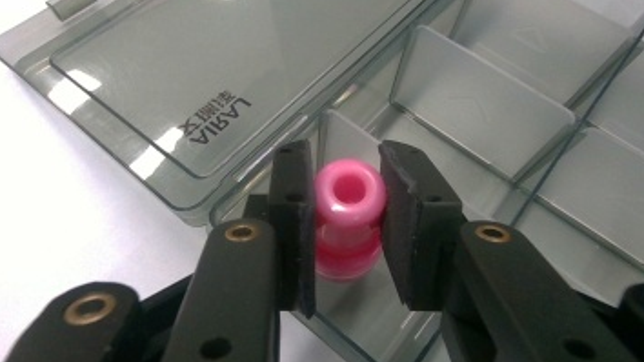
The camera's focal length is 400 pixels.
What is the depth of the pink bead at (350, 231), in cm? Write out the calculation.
Physical size: about 3.5 cm
Endpoints: (350, 159), (350, 279)
Apparent size = 279 - 159 = 120 px
Distance = focal length * physical size / apparent size = 400 * 3.5 / 120 = 11.7 cm
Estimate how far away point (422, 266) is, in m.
0.088
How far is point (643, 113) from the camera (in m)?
0.152
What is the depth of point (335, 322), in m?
0.135
